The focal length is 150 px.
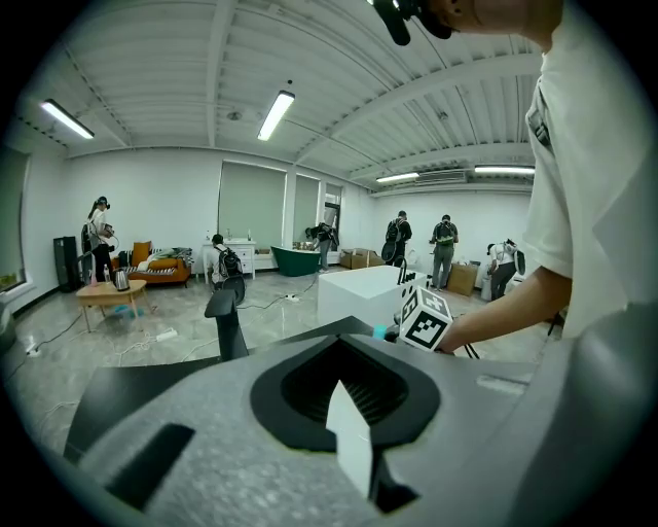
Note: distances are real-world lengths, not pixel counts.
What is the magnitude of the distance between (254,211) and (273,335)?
299.4 centimetres

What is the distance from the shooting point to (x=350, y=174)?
169.06 inches

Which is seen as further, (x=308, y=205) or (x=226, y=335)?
(x=308, y=205)

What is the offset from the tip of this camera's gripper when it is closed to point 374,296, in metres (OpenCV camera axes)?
(0.328, 0.259, 1.152)

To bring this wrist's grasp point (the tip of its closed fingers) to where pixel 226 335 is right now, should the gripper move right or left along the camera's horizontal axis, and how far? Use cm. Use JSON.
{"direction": "left", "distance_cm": 20.0}

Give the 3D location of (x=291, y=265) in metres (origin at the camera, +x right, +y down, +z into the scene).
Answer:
(-0.952, 0.115, 3.340)

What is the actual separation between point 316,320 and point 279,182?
340.3cm

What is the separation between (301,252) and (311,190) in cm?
188.1

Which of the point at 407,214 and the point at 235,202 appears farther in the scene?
the point at 407,214

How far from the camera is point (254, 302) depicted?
211.1 cm

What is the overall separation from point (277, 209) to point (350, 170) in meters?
2.381

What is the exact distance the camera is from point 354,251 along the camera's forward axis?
4469mm

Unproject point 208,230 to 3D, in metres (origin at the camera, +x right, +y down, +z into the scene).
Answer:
(-2.569, -0.606, 2.613)

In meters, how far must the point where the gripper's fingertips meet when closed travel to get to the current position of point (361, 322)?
0.480

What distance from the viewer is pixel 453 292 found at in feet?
9.765

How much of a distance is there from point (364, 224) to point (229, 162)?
4.414m

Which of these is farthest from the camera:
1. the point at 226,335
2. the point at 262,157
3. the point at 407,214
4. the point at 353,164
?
the point at 407,214

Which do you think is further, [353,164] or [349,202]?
[349,202]

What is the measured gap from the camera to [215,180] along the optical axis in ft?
8.687

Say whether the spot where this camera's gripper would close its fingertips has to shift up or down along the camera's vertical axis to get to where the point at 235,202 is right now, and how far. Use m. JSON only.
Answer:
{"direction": "up", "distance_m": 1.360}

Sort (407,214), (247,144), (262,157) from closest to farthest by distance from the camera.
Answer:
(247,144), (262,157), (407,214)

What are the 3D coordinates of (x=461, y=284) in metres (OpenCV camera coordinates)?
(2.842, 0.559, 2.906)

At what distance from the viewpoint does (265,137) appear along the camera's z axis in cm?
200.2

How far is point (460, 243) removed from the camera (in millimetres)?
3391

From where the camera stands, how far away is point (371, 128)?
2.144 meters

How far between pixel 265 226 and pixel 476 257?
531.6 centimetres

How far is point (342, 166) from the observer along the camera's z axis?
390.2 cm
